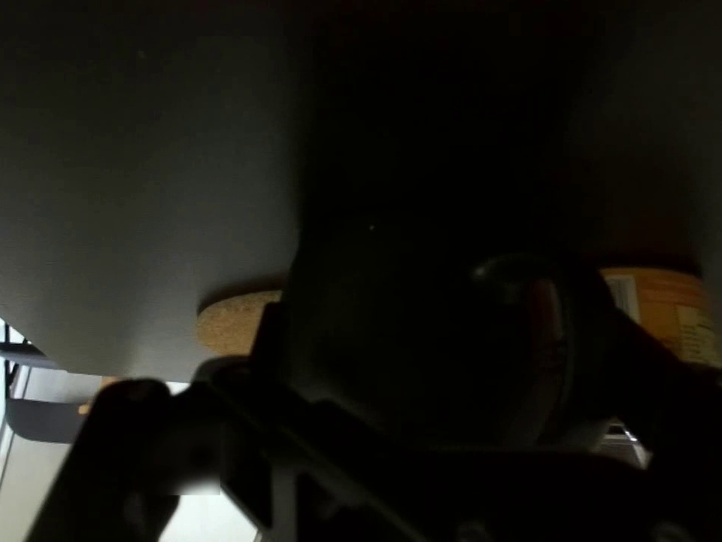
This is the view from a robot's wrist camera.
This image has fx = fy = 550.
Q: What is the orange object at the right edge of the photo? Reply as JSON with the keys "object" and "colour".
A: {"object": "container with a printed label", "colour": "orange"}
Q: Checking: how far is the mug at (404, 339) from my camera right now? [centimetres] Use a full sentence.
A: From the viewpoint of this photo, the mug at (404, 339) is 16.0 cm away.
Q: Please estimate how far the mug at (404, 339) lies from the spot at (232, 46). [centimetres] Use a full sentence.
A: The direct distance between the mug at (404, 339) and the spot at (232, 46) works out to 9.0 cm.
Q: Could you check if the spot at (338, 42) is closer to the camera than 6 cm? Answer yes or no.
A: No
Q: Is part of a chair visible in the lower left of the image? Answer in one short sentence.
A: Yes, part of a dark chair can be seen there.
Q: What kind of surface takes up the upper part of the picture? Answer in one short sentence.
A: It is a plain, dark grey tabletop.
